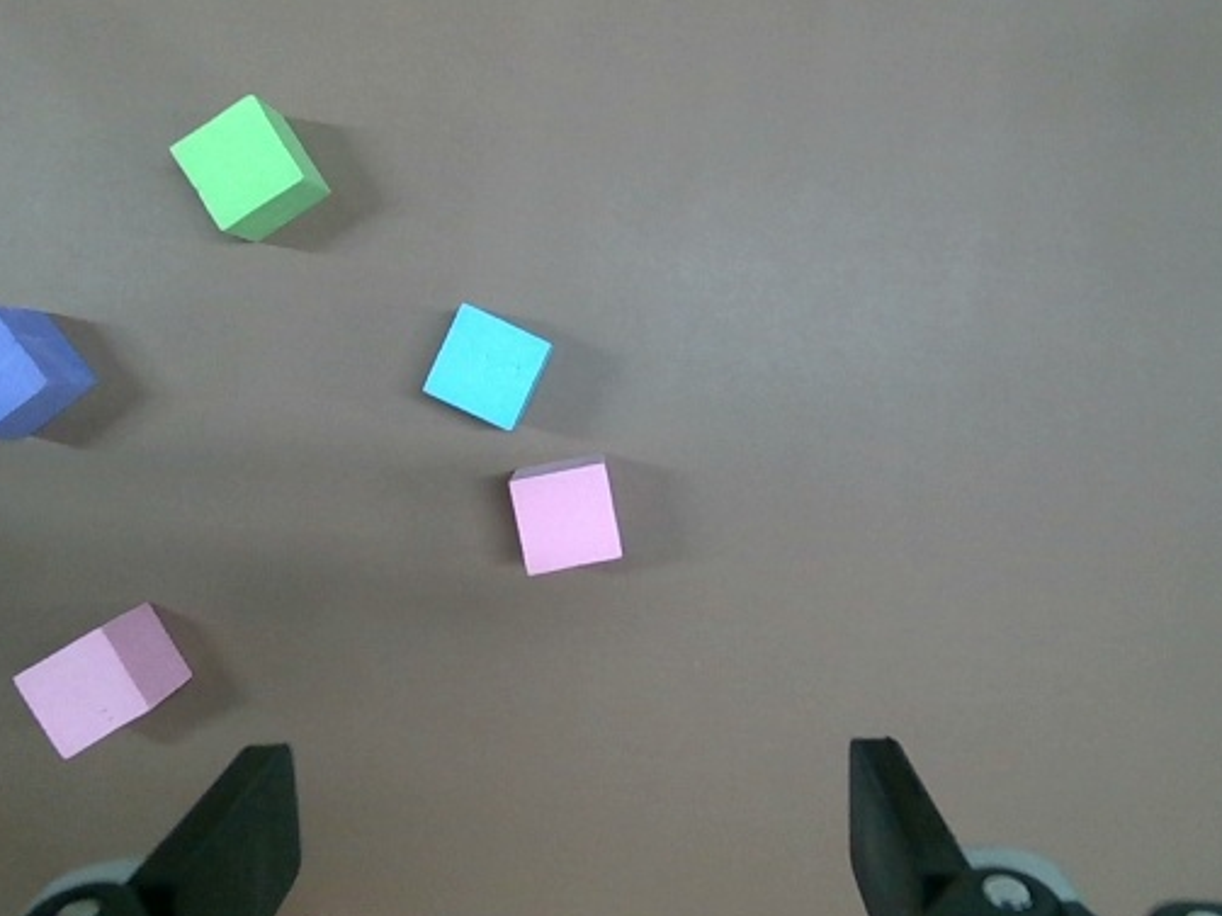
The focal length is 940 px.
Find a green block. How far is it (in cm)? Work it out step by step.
Location: (256, 181)
Edge pixels: (214, 117), (284, 222)
Apparent size = √((284 - 214)² + (222 - 117)²) = 126 px
Physical size ≈ 7.2 cm
Distance = focal length · physical size / apparent size = 940 · 7.2 / 126 = 53.7 cm
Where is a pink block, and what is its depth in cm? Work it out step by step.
Location: (110, 674)
Edge pixels: (81, 640), (128, 719)
Apparent size = √((128 - 81)² + (719 - 640)²) = 92 px
Physical size ≈ 5.6 cm
Distance = focal length · physical size / apparent size = 940 · 5.6 / 92 = 57.2 cm
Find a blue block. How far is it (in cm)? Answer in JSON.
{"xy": [8, 370], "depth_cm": 56.2}
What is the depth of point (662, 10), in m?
0.620
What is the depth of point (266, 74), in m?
0.615
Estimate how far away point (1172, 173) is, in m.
0.634
